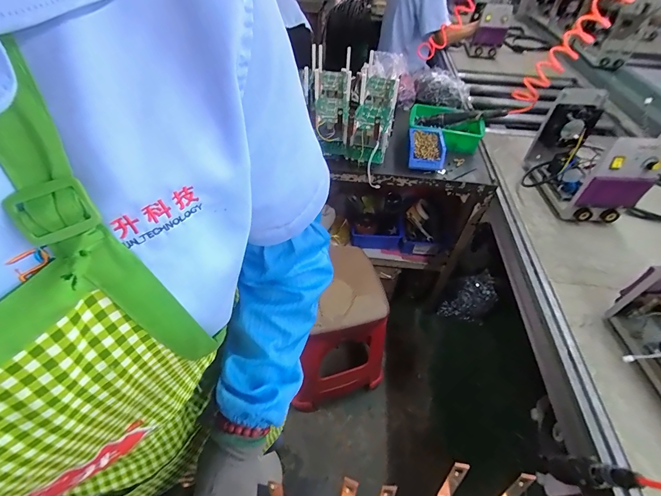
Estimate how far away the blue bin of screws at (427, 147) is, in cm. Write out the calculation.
Endpoints: (427, 128), (427, 171)
Physical size ≈ 14.1 cm
Apparent size = 171 − 128 = 43 px
Focal length ≈ 320 px
Distance = focal length × physical size ÷ apparent size = 320 × 14.1 ÷ 43 = 104.9 cm
